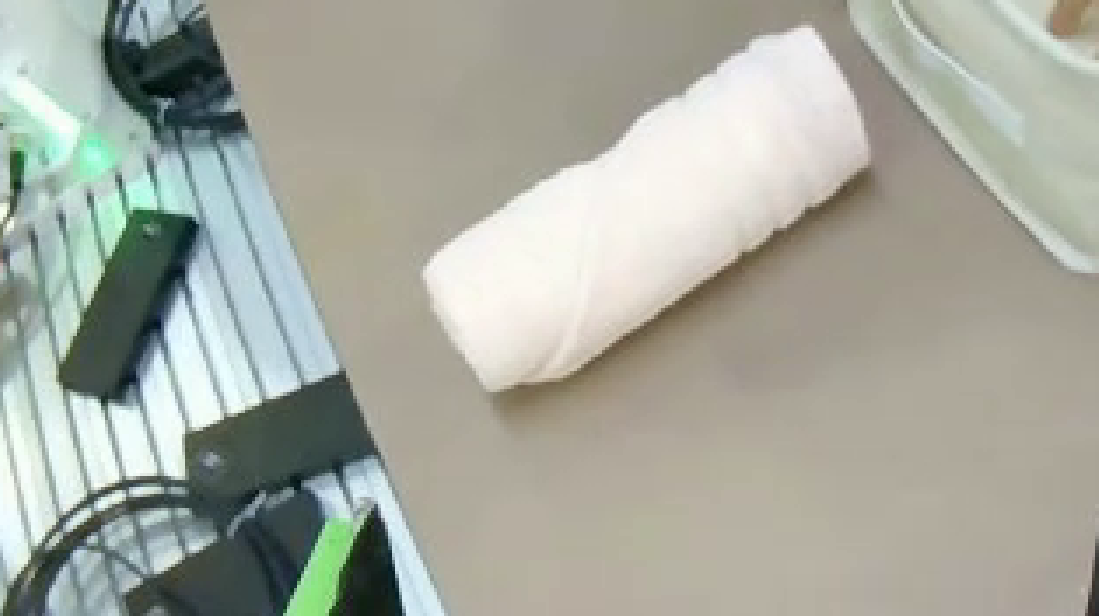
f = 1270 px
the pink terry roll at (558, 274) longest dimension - 21.4 centimetres.
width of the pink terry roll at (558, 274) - 7.4 centimetres.
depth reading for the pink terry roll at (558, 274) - 56.1 centimetres.
